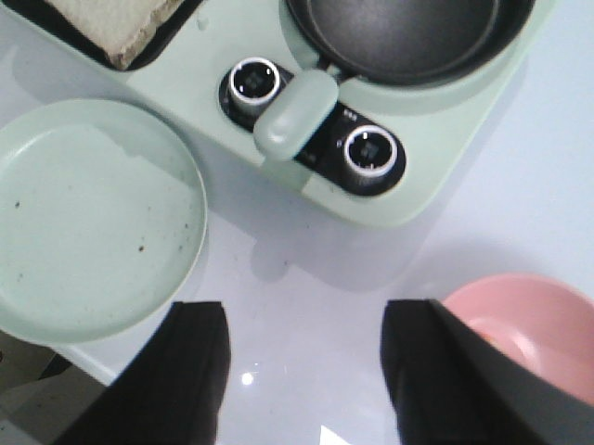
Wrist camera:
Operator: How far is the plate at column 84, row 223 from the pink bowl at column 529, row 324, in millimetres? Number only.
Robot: 326
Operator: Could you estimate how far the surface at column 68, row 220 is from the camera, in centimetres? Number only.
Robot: 34.7
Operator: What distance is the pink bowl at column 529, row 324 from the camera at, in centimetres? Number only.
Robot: 31.4
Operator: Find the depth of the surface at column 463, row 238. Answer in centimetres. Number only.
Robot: 34.6
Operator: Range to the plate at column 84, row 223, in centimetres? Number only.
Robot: 34.6
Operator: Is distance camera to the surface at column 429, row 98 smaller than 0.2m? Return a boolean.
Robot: False
